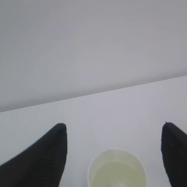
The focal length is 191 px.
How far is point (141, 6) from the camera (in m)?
0.394
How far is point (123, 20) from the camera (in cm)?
40.5
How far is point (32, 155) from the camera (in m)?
0.082
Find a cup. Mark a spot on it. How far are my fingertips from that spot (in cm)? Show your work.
Where the fingertips would meet: pixel (114, 137), depth: about 12.0 cm
Cup: pixel (117, 168), depth: about 26.3 cm
Forward = object depth - fingertip depth = 26.3 - 12.0 = 14.3 cm
Right of the fingertips: about 0.7 cm
Down from the fingertips: about 8.0 cm
Distance = sqrt(forward^2 + right^2 + down^2) = sqrt(14.3^2 + 0.7^2 + 8.0^2) = 16.4 cm
